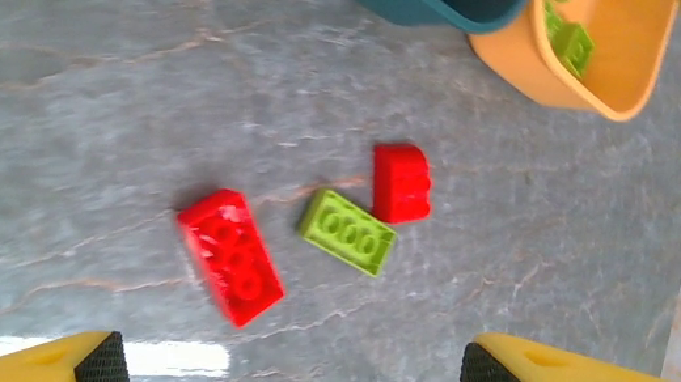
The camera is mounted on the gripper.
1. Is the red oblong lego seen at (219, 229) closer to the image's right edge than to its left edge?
no
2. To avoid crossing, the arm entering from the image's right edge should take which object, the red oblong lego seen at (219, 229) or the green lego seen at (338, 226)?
the green lego
